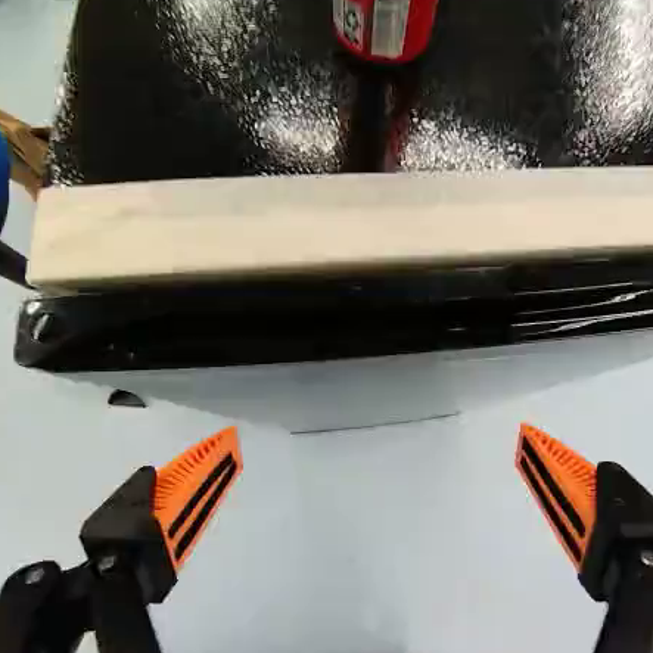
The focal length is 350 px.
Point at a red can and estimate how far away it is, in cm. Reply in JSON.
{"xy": [382, 25], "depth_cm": 18.9}
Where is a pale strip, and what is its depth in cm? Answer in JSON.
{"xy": [117, 233], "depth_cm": 16.8}
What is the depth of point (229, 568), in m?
0.804
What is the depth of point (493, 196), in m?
0.190
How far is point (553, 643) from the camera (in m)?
0.839
